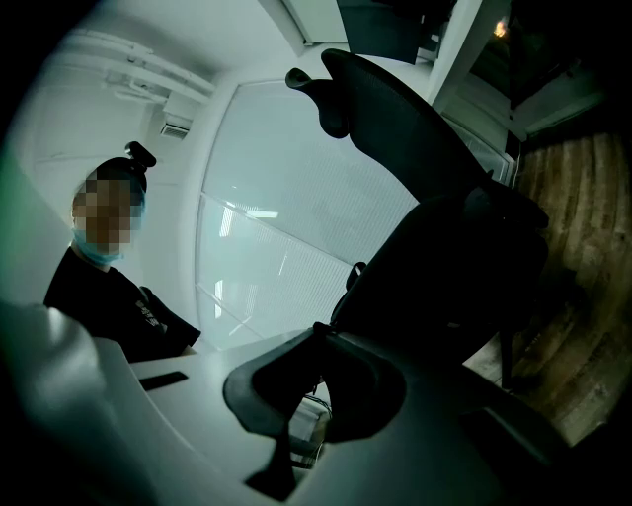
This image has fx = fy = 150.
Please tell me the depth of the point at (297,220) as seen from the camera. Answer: The point at (297,220) has a depth from the camera of 106.3 centimeters.
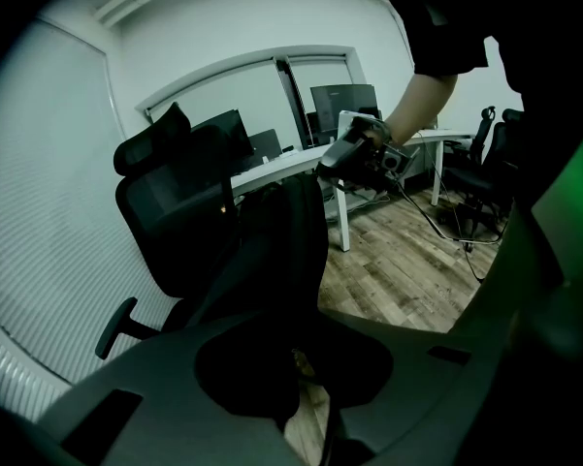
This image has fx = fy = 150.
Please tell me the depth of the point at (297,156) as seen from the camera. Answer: The point at (297,156) has a depth from the camera of 100.5 centimeters.
